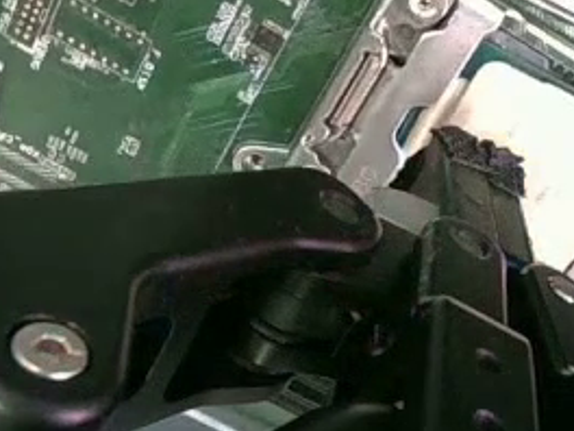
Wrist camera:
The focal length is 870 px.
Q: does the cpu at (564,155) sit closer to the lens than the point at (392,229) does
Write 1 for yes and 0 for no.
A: 0
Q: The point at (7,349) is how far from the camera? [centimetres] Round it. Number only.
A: 7
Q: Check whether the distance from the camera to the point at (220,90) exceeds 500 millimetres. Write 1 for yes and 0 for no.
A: 0
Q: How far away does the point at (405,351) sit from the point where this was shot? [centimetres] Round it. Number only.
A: 9
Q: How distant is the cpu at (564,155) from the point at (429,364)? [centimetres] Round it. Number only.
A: 10
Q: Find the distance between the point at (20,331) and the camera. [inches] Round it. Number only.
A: 3
